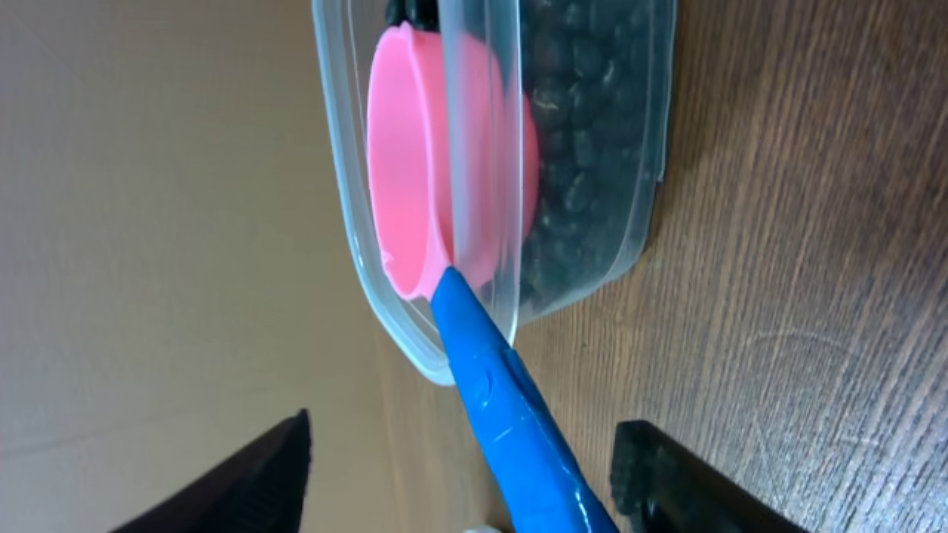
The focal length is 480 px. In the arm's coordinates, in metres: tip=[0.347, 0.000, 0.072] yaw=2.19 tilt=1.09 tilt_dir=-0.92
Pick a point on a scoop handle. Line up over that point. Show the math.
Scoop handle: at (554, 504)
Spot straight below the gripper: (749, 331)
Error right in the picture ≈ 0.025 m, ignoring height (the point only appears left of the landing spot because of the viewpoint)
Error up in the picture ≈ 0.009 m, ignoring height (the point only appears below the landing spot because of the viewpoint)
Picture right, in the arm's axes = (cos(yaw), sin(yaw)) = (cos(2.19), sin(2.19)) = (-0.580, 0.814)
Picture up, in the arm's axes = (-sin(yaw), cos(yaw)) = (-0.814, -0.580)
Move = error right * picture right + error up * picture up = 0.025 * (-0.580, 0.814) + 0.009 * (-0.814, -0.580) = (-0.022, 0.015) m
Goal = tip + move = (0.347, 0.000) + (-0.022, 0.015) = (0.325, 0.015) m
Length of the move = sqrt((-0.022)^2 + 0.015^2) = 0.027 m
Lined up before moving (within 0.02 m)? 0.027 >= 0.02, so no
